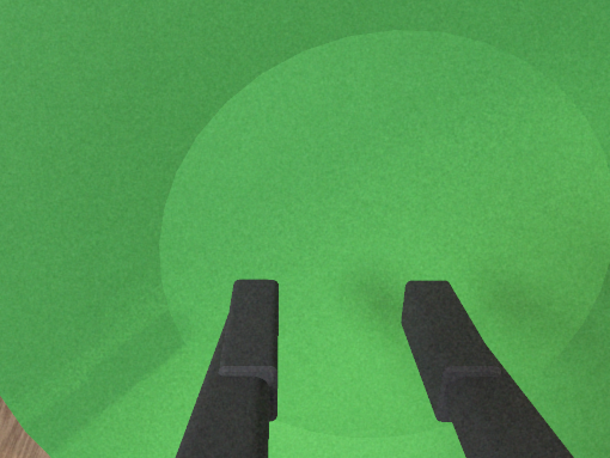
true distance pixel column 488, row 212 to pixel column 202, row 209	6.9 centimeters
depth at the plate at column 323, row 183	11.8 centimeters
deeper of pixel column 1, row 182 and pixel column 583, row 419	pixel column 583, row 419
Distance (pixel column 255, row 63, the plate at column 323, row 183)	3.1 centimeters
